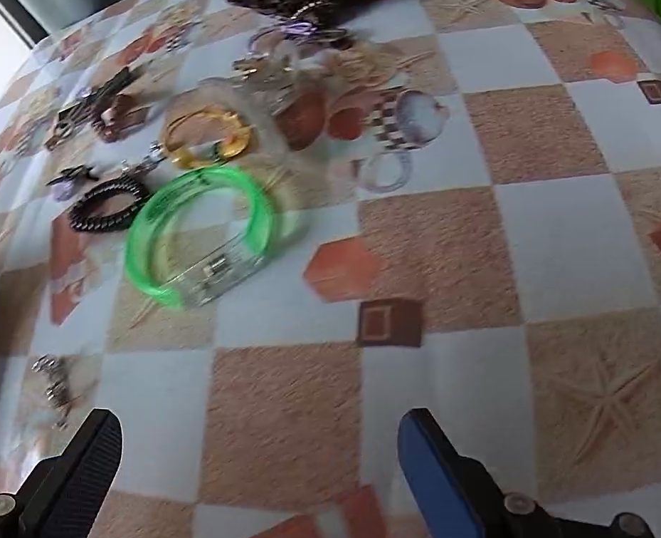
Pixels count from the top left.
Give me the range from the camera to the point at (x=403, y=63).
~247 millimetres

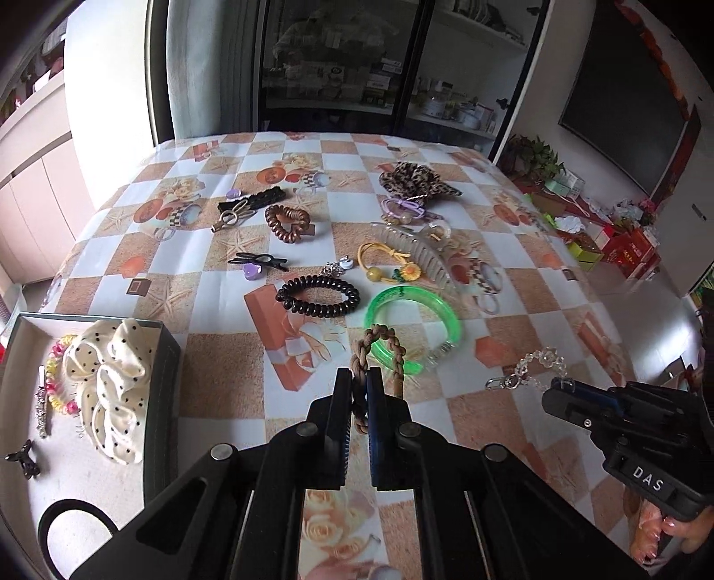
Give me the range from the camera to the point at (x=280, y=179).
~336 millimetres

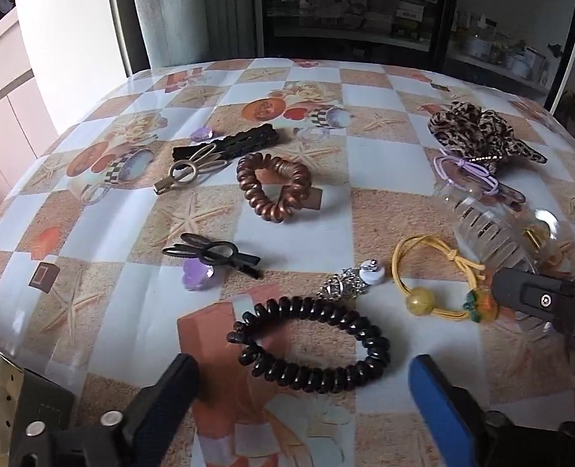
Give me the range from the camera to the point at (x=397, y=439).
~90 millimetres

